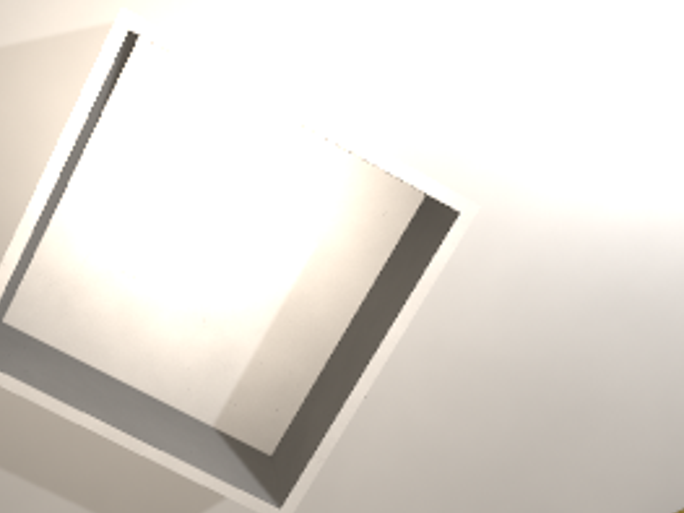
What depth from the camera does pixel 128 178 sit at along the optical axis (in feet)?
1.314

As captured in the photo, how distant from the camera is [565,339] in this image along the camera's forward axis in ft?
1.456

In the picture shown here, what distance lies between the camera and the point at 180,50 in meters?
0.339

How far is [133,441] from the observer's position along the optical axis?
1.189ft

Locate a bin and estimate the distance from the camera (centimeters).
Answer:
(211, 272), 41.3 centimeters
